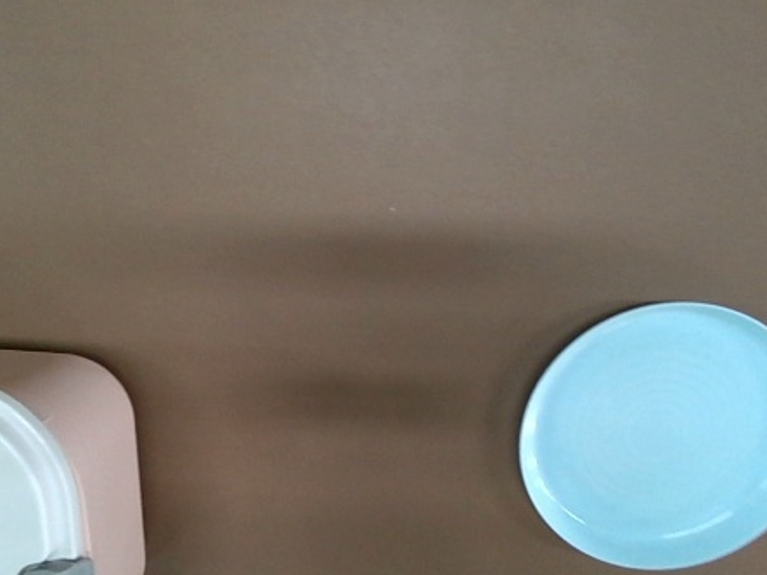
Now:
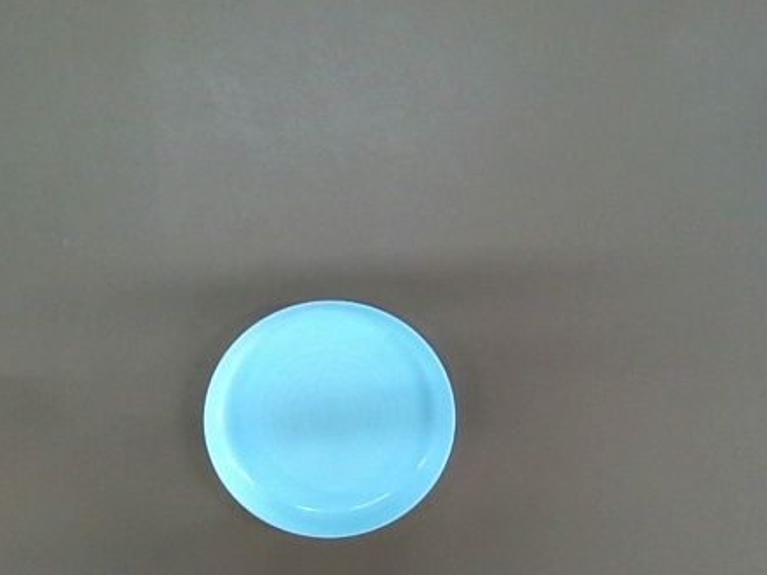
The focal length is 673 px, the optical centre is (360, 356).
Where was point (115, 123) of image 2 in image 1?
[474, 78]
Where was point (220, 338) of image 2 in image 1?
[550, 334]
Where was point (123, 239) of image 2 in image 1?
[460, 213]
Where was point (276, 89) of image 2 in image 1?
[672, 47]
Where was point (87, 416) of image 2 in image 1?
[384, 406]
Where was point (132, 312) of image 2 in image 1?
[455, 296]
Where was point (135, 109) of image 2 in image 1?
[501, 63]
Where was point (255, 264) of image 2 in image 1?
[606, 253]
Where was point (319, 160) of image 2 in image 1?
[707, 136]
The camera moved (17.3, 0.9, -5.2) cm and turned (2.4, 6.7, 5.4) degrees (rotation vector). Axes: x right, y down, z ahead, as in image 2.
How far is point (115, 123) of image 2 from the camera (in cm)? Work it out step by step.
Same point in image 1: (474, 78)
Lens distortion: small
Without the rotation = (474, 78) rotated by (-2.4, -6.7, -5.4) degrees = (369, 108)
Shift in x = 369 - 115 = 254 px
Pixels from centre = 369 - 360 = 9 px
Depth = (focal length * move right - pixels from centre * move ahead) / shift = (673 * 17.3 - 9 * (-5.2)) / 254 = (11642.9 - (-46.8)) / 254 = 11689.7 / 254 = 46.0 cm
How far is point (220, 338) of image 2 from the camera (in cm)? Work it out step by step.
Same point in image 1: (550, 334)
Lens distortion: small
Without the rotation = (550, 334) rotated by (-2.4, -6.7, -5.4) degrees = (466, 349)
Shift in x = 466 - 220 = 246 px
Pixels from centre = 466 - 360 = 106 px
Depth = (focal length * move right - pixels from centre * move ahead) / shift = (673 * 17.3 - 106 * (-5.2)) / 246 = (11642.9 - (-551.2)) / 246 = 12194.1 / 246 = 49.6 cm
